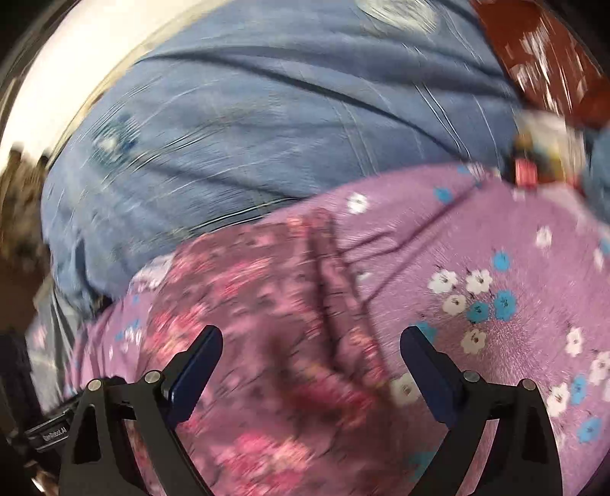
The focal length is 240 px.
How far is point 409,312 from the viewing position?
0.17m

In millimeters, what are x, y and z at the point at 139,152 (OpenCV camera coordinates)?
(-279, -179, 281)

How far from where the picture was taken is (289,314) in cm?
15.3

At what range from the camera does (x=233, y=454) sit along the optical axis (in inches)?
4.61

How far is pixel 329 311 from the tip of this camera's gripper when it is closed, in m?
0.04

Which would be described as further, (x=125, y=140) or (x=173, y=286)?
(x=125, y=140)

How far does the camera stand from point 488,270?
158 millimetres

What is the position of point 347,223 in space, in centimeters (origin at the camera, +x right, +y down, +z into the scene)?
(4.1, -4.1, 24.5)

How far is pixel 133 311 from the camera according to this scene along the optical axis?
1.094ft

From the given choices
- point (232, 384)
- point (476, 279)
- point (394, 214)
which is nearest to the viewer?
point (232, 384)

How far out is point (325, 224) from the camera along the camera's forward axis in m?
0.24

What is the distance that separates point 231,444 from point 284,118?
1.123 feet

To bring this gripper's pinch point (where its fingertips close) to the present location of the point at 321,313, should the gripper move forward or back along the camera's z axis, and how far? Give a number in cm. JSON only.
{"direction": "forward", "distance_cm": 3.3}

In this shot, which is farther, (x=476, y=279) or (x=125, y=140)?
(x=125, y=140)

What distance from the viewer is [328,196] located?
0.27 m

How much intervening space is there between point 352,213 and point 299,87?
0.595 ft

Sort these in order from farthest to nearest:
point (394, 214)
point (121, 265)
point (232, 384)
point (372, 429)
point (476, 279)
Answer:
point (121, 265), point (394, 214), point (476, 279), point (232, 384), point (372, 429)

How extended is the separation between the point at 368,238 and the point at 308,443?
0.18m

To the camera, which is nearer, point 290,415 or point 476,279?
point 290,415

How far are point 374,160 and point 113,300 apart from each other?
632 mm

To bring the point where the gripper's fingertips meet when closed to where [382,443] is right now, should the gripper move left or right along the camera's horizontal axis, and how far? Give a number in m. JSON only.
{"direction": "right", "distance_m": 0.043}

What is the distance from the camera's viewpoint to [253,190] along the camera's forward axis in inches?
11.98

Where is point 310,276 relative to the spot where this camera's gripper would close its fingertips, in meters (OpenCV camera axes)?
(0.000, -0.025, 0.051)

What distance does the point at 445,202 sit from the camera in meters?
0.22

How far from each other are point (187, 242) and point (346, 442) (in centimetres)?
33.5

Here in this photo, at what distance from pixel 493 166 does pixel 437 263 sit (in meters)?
0.24

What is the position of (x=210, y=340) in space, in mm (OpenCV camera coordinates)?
(-43, 34, 92)
